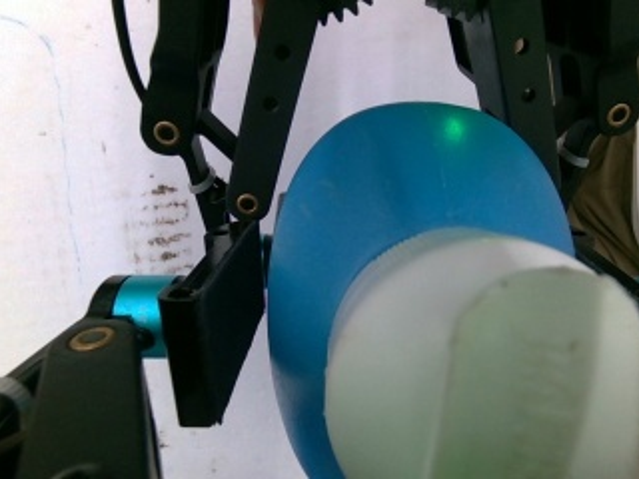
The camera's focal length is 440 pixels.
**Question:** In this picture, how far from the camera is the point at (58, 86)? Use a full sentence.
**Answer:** The point at (58, 86) appears at a camera distance of 0.298 meters.

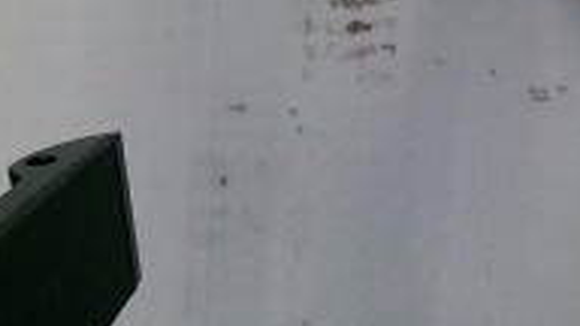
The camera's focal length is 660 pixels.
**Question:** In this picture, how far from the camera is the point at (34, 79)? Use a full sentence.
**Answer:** The point at (34, 79) appears at a camera distance of 0.301 meters.

